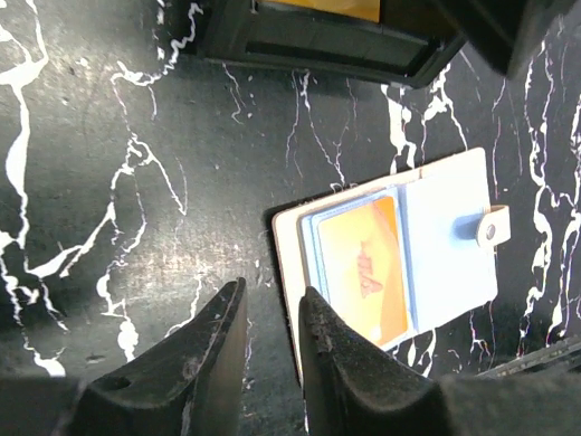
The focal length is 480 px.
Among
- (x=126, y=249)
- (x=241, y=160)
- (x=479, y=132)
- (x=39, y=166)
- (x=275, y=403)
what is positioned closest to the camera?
(x=39, y=166)

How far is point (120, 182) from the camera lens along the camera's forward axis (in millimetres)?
203

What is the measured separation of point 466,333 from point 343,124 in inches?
7.05

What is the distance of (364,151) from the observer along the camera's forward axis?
271 millimetres

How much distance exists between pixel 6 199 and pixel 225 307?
115 mm

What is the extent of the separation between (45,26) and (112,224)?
0.080m

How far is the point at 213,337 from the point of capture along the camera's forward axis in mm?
99

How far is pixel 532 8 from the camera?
13.5 cm

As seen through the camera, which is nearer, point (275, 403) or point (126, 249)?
point (126, 249)

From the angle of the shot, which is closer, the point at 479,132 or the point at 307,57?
the point at 307,57

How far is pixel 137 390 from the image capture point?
0.227ft

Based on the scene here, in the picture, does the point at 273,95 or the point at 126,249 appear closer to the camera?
the point at 126,249

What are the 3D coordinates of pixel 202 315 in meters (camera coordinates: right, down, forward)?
(-0.021, 0.024, 0.115)

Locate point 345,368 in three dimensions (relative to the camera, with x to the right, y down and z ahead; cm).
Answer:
(0.9, 2.6, 8.2)

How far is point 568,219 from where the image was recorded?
1.269ft

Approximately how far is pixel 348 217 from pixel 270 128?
0.062m

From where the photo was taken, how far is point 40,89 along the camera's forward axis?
18.4cm

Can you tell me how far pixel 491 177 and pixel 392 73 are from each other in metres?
0.141

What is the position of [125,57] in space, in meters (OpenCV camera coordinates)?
(-0.068, -0.066, 0.199)

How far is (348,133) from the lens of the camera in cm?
26.3

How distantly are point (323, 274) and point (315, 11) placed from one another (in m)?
0.127

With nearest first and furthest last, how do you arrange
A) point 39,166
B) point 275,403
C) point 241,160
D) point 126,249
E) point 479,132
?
1. point 39,166
2. point 126,249
3. point 241,160
4. point 275,403
5. point 479,132

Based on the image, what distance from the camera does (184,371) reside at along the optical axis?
0.080 meters
